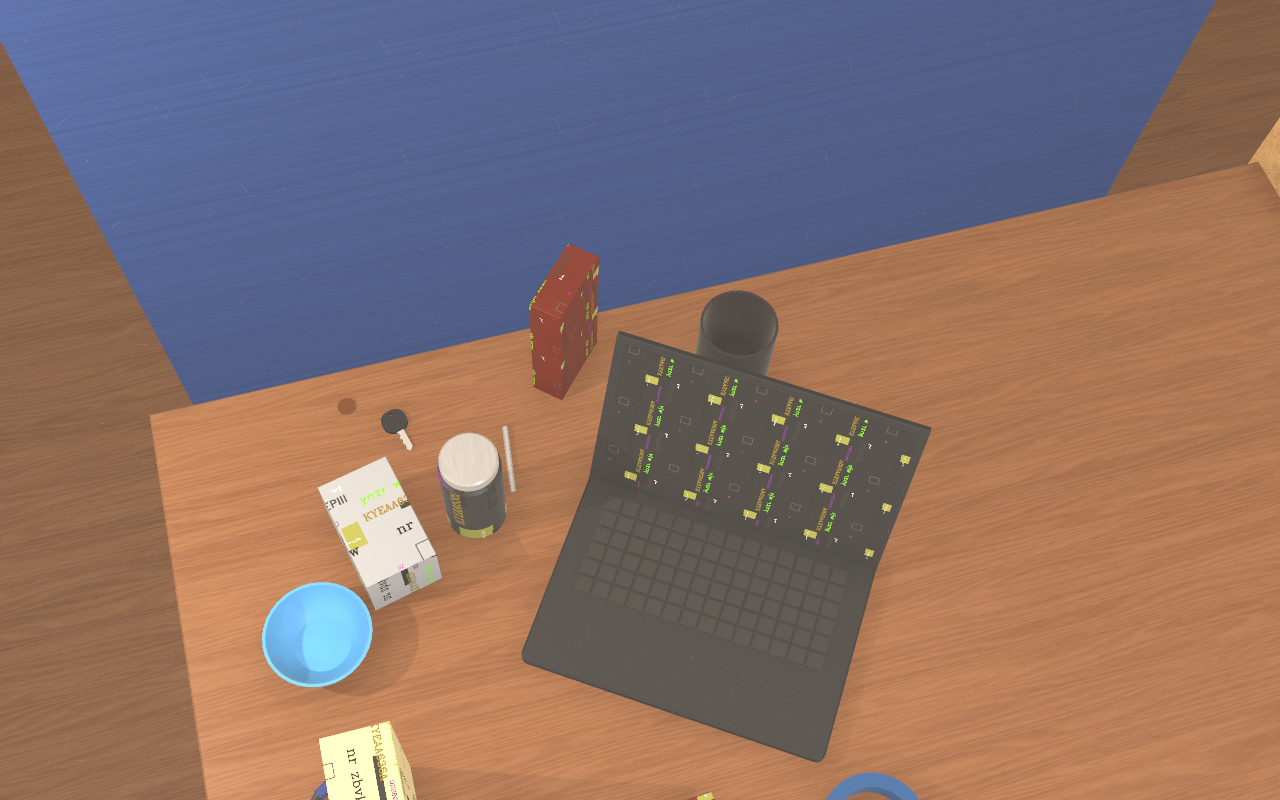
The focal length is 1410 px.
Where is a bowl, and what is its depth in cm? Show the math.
Pixel: (317, 634)
Edges: (262, 634), (371, 634)
Apparent size = 371 - 262 = 109 px
Physical size: about 10.6 cm
Distance from the camera = focal length * physical size / apparent size = 1410 * 10.6 / 109 = 137.1 cm
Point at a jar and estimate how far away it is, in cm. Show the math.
Pixel: (472, 485)
Edges: (441, 489), (503, 482)
Apparent size = sqrt((503 - 441)^2 + (489 - 482)^2) = 62 px
Physical size: about 6.0 cm
Distance from the camera = focal length * physical size / apparent size = 1410 * 6.0 / 62 = 136.5 cm
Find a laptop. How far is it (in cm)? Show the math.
Pixel: (724, 546)
Edges: (666, 711), (775, 379)
Apparent size = sqrt((775 - 666)^2 + (711 - 379)^2) = 349 px
Physical size: about 34.6 cm
Distance from the camera = focal length * physical size / apparent size = 1410 * 34.6 / 349 = 139.8 cm
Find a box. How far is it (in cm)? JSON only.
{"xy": [564, 321], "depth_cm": 142.0}
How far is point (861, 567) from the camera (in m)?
1.47
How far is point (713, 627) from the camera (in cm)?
142.9
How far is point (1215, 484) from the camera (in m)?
1.54
